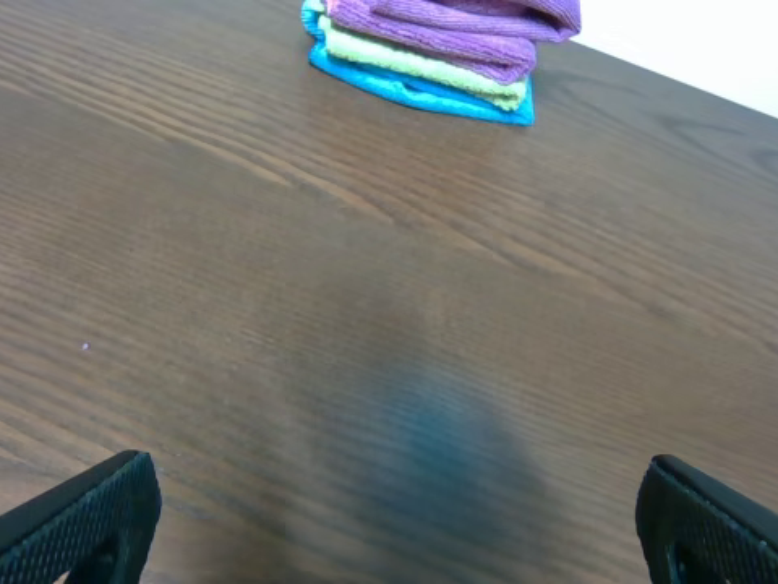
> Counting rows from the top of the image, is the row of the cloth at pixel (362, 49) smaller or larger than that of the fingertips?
The row number is smaller for the cloth at pixel (362, 49).
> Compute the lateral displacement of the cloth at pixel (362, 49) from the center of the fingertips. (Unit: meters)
The left/right displacement of the cloth at pixel (362, 49) relative to the tool tip is 0.021 meters left.
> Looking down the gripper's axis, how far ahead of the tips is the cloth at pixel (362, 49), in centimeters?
The along-axis distance from the fingertips to the cloth at pixel (362, 49) works out to 32.5 centimeters.
